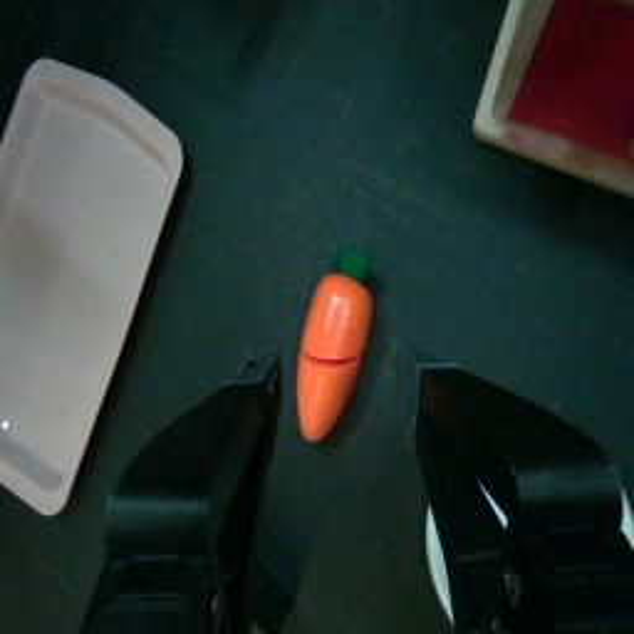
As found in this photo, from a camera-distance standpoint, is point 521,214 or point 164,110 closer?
point 521,214

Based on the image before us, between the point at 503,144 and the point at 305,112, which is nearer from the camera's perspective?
the point at 503,144

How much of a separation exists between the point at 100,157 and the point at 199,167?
87mm

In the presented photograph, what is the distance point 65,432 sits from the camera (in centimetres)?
29.5

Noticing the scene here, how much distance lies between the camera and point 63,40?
0.322 meters

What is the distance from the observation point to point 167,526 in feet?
0.231

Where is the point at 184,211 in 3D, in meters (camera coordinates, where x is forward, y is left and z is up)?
(0.283, 0.098, 0.056)

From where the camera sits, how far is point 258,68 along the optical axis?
0.275 m

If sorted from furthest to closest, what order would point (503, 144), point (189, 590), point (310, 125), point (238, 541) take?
point (310, 125)
point (503, 144)
point (238, 541)
point (189, 590)

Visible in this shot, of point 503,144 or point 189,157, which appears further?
point 189,157

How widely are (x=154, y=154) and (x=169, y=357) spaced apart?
11.2 cm

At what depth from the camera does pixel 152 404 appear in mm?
279

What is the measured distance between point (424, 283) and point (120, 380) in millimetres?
224

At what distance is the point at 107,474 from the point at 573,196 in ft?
1.110

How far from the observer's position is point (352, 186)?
0.253 meters

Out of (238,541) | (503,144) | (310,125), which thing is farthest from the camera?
(310,125)

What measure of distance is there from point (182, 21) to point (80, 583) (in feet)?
1.067

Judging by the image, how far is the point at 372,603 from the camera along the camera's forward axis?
0.232m

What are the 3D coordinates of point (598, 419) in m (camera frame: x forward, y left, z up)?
(0.210, -0.152, -0.043)

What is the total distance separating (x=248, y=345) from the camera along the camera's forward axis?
0.264 m

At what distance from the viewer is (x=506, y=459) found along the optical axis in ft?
0.255

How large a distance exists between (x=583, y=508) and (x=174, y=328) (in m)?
0.259

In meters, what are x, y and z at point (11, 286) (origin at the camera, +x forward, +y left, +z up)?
(0.317, 0.254, 0.018)
